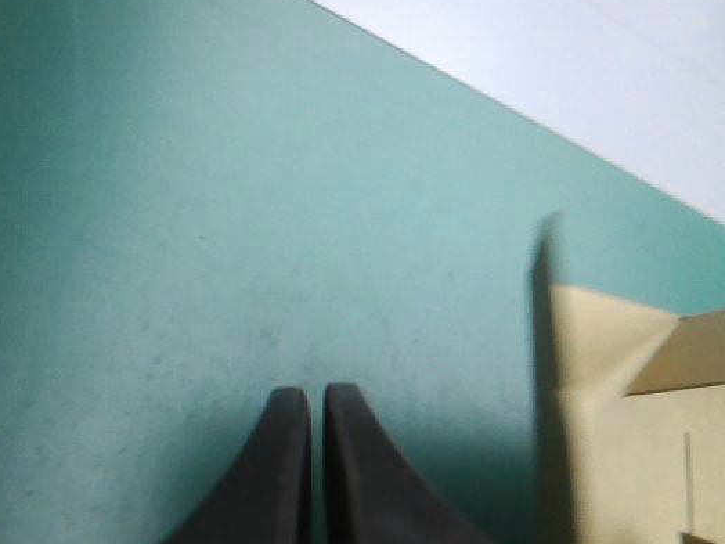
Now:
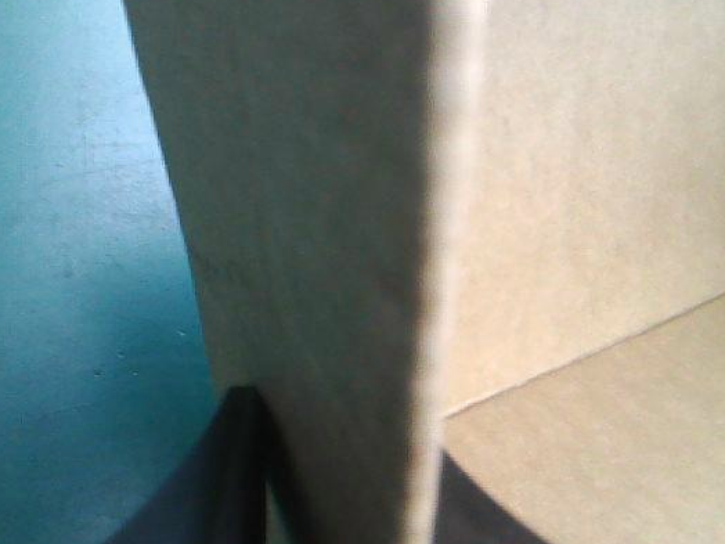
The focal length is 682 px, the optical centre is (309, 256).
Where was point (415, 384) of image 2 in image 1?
moved
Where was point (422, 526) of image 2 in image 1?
on the gripper
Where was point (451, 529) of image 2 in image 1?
on the gripper
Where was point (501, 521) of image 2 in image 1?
on the gripper
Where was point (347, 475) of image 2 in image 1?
on the gripper
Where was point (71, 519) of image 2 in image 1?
out of view
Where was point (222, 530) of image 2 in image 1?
on the gripper
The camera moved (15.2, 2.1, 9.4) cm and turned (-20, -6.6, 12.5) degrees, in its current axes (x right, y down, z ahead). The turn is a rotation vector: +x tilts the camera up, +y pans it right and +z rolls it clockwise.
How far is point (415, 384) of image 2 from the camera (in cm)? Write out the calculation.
Same point in image 1: it moved, so can't triangulate
Depth by eye ≈ 5.4 cm
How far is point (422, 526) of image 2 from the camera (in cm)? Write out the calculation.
Same point in image 1: it moves with the camera, so can't triangulate
Depth by eye ≈ 6.2 cm
